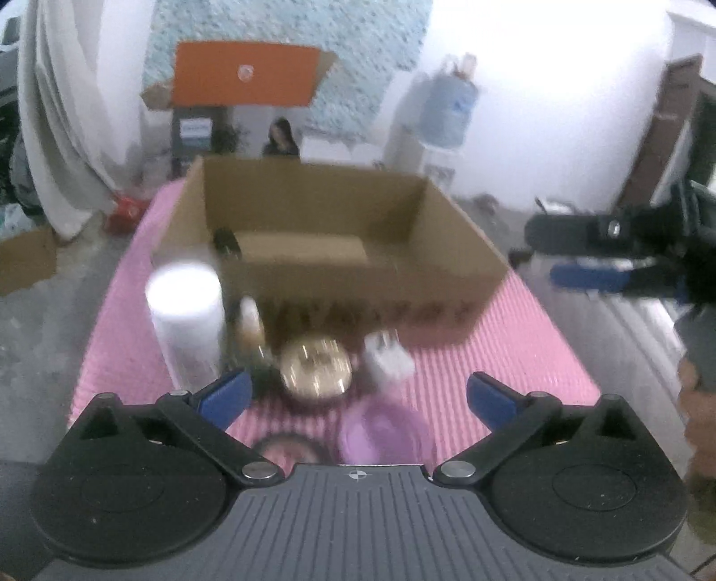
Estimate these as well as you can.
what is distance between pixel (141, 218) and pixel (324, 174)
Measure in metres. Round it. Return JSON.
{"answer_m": 0.98}
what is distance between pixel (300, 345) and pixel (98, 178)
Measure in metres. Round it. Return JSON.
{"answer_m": 1.14}
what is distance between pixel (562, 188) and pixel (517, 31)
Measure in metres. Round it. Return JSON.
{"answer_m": 1.25}
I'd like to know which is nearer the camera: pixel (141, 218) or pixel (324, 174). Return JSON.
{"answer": "pixel (324, 174)"}
